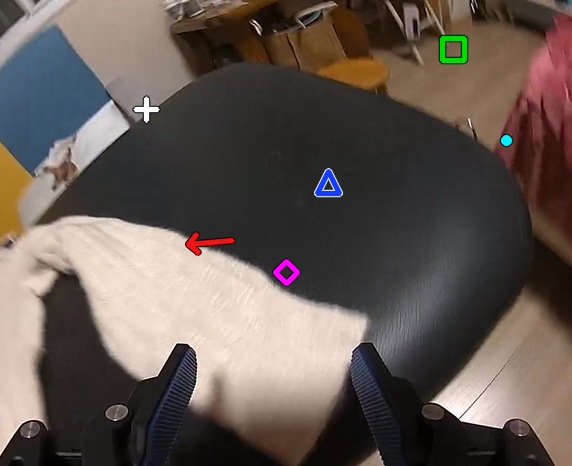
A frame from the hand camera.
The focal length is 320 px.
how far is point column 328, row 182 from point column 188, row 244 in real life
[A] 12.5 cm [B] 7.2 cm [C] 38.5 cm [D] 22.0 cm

A

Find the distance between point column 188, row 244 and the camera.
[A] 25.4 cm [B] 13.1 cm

A

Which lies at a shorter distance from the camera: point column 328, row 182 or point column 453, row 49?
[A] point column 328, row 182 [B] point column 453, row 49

A

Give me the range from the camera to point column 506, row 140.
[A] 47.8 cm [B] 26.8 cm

A

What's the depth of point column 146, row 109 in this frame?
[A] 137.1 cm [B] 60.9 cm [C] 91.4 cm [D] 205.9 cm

B

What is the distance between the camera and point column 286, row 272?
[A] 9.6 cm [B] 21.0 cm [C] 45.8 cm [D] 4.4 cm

B

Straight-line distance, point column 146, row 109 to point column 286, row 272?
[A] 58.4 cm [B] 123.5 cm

A

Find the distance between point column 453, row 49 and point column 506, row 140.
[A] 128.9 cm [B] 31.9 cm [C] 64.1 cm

A

